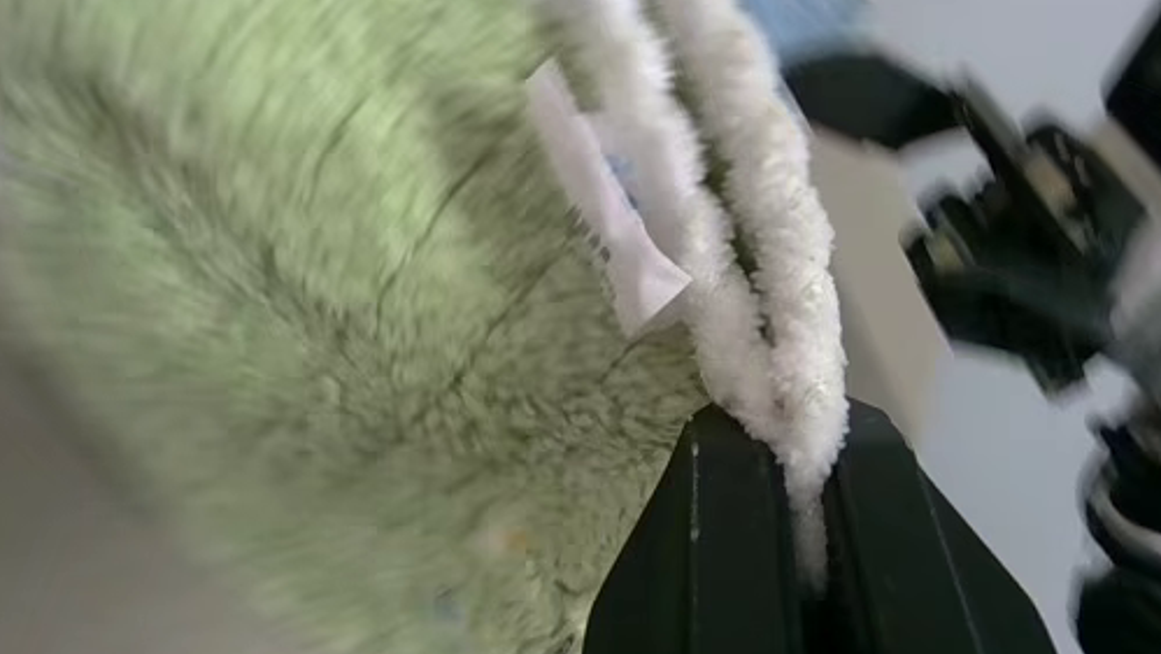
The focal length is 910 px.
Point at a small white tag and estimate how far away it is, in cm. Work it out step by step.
Location: (645, 282)
Opposite edges: (550, 61), (664, 324)
Span in the image = sqrt((664 - 550)^2 + (324 - 61)^2) = 287 px
Physical span: about 2.9 cm
Distance = focal length * physical span / span in the image = 910 * 2.9 / 287 = 9.2 cm
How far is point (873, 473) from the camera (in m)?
0.074
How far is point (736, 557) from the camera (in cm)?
6.8
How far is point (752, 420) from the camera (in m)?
0.078
